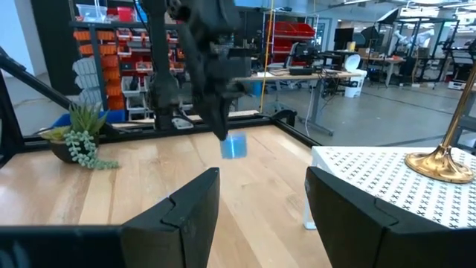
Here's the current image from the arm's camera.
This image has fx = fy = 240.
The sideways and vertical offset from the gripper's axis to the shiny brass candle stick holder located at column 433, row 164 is 0.219 metres to the right and 0.075 metres down.
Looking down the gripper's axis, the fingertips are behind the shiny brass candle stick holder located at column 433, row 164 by 0.155 metres.
